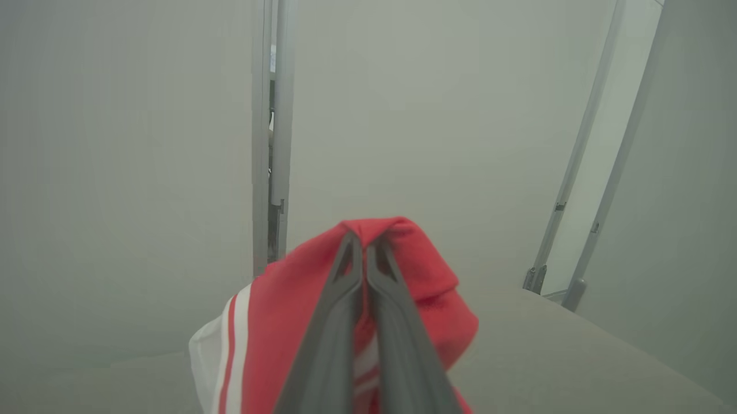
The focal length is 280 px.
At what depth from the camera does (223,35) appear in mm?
469

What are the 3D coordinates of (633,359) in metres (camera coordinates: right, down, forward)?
(0.450, 0.233, 0.455)

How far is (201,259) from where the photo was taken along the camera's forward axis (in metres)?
0.574

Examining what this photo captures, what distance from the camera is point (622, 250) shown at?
867mm

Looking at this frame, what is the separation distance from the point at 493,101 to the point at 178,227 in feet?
2.664

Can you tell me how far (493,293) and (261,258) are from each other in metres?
0.520

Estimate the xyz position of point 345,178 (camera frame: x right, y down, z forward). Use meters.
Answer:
(-0.051, -0.100, 0.661)

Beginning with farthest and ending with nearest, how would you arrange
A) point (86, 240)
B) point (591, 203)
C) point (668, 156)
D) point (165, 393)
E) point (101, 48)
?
point (591, 203), point (668, 156), point (86, 240), point (101, 48), point (165, 393)

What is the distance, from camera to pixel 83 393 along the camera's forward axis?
0.948 ft

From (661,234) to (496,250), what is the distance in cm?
45.1

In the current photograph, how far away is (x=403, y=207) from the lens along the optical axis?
2.477 ft

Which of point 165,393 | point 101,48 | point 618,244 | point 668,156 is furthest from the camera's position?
point 618,244

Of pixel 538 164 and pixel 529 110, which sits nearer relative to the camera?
pixel 529 110

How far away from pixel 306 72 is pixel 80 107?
370 mm

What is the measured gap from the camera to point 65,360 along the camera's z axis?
20.40 inches

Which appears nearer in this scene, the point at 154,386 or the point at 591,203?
the point at 154,386

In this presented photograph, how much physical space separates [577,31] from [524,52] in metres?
0.224

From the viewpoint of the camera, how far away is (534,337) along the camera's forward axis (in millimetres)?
475

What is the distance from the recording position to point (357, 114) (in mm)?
621

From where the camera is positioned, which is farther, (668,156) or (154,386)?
(668,156)

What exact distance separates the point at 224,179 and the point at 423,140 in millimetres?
464

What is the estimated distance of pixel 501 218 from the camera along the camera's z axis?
3.044 feet

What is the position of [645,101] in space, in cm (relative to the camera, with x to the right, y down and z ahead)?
(82.3, -35.6, 79.2)
